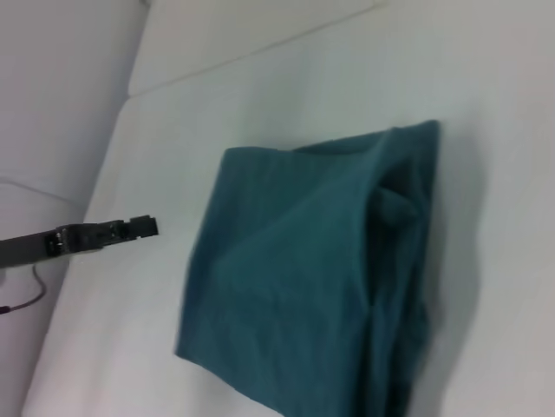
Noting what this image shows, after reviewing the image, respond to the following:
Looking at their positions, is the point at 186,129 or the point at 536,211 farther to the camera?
the point at 186,129

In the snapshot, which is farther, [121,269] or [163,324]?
[121,269]

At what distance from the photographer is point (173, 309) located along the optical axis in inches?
23.46

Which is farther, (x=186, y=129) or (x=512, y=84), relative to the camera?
(x=186, y=129)

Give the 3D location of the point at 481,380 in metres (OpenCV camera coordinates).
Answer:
(0.117, 0.099, 0.311)

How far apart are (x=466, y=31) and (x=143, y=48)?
2.237ft

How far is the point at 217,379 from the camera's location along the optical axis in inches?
19.61

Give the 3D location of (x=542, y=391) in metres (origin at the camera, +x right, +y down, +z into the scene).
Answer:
(0.139, 0.097, 0.285)

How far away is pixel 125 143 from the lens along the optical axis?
2.883 ft

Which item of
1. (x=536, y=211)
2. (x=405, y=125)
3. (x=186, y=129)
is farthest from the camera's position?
(x=186, y=129)

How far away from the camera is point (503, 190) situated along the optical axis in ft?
1.11

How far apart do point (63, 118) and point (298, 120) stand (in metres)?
0.59

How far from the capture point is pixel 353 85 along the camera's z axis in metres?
0.48

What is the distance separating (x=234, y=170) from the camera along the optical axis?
564 mm

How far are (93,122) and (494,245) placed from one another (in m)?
0.83

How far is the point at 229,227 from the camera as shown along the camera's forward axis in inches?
21.06

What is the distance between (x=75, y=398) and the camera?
71.6 cm

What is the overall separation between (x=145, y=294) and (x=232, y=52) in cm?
32.7

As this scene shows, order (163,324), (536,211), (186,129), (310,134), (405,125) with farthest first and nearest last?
(186,129) > (163,324) > (310,134) > (405,125) > (536,211)

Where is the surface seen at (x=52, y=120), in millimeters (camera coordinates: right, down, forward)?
(-409, -161, 941)

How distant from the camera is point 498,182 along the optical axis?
0.34 meters

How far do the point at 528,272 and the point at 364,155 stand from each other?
16.2cm
